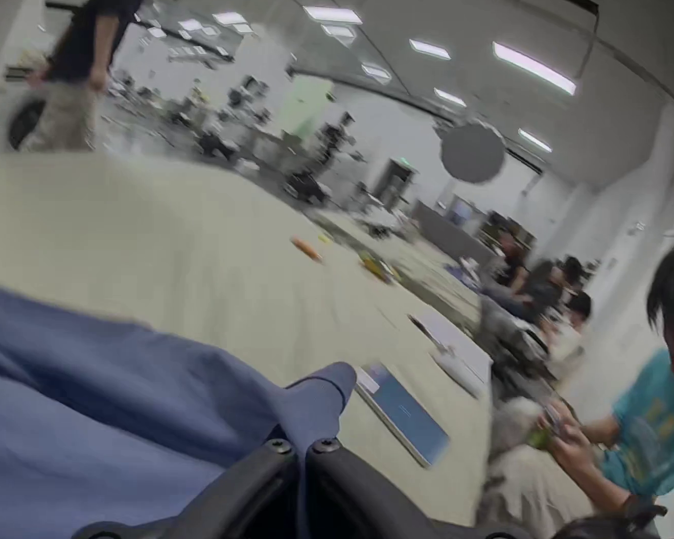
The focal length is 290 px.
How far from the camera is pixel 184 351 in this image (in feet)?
0.607

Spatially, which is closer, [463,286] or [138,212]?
[138,212]

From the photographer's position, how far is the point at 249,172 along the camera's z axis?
423.3cm

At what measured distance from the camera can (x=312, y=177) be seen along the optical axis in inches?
167.72

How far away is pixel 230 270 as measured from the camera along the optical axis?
42.4 centimetres

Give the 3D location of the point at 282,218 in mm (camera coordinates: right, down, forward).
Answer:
(-155, -150, 818)

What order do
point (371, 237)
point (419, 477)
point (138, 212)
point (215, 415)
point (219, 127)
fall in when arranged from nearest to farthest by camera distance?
point (215, 415), point (419, 477), point (138, 212), point (371, 237), point (219, 127)

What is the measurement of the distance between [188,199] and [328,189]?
422.0cm

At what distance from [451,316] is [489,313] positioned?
829 millimetres

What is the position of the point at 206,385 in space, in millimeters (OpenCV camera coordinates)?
(-95, 85, 187)

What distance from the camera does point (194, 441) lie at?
145mm

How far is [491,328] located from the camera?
76.45 inches

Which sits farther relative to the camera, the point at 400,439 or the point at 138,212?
the point at 138,212

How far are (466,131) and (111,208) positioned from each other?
11.741 feet

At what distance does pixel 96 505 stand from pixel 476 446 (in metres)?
0.444

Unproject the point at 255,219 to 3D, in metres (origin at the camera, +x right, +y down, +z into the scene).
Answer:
(-0.202, -0.127, 0.699)

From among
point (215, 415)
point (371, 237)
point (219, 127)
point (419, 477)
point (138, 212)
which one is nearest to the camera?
point (215, 415)

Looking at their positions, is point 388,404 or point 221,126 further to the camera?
point 221,126

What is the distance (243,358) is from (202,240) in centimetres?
27.2

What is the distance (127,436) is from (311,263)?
20.27 inches

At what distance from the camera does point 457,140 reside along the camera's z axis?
121.78 inches

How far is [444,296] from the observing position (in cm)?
146.4

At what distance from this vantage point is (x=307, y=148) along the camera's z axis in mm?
4977
